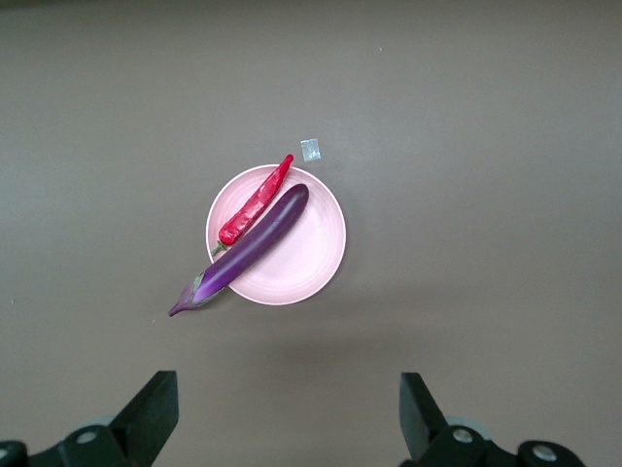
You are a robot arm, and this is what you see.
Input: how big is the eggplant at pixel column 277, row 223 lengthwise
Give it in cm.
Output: It comes to about 23.6 centimeters.
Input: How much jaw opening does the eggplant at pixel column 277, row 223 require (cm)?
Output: Just about 3.5 centimeters.
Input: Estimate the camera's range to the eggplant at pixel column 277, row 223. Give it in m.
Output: The depth is 0.502 meters.
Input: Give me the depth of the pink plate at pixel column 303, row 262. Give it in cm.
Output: 54.5 centimeters or so.
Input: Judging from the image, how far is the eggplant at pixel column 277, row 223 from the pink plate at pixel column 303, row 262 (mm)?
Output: Somewhere around 77 millimeters.
